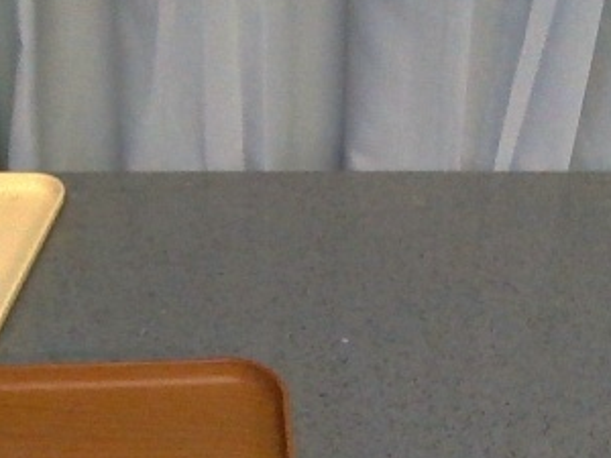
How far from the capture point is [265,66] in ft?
2.10

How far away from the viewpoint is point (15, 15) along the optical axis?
611 mm

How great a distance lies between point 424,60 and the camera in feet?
2.02

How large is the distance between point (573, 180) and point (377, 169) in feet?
0.53

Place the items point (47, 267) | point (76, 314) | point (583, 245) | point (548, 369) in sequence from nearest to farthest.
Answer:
point (548, 369) < point (76, 314) < point (47, 267) < point (583, 245)

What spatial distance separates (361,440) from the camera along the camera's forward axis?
42.7 cm

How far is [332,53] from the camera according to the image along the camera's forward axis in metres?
0.65

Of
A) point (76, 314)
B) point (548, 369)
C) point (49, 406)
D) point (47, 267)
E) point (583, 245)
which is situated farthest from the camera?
point (583, 245)

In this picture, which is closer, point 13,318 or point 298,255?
point 13,318

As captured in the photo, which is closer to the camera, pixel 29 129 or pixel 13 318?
pixel 13 318

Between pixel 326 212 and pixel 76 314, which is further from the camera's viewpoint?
pixel 326 212

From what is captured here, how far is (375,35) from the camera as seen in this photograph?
614mm

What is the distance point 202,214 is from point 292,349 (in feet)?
0.58

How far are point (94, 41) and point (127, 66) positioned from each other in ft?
0.11

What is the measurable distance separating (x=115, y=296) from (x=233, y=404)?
13.3 centimetres

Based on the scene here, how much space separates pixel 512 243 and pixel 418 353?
0.15 meters

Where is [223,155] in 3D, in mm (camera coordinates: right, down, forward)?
(-69, -61, 675)

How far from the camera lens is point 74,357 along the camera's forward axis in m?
0.48

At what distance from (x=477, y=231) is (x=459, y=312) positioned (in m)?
0.11

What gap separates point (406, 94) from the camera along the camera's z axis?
2.083ft

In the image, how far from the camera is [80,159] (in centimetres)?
68.9

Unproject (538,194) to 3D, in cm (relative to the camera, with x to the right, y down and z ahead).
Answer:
(18.5, -2.7, 66.0)

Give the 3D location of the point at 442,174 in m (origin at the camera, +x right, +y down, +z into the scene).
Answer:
(0.114, -0.045, 0.689)
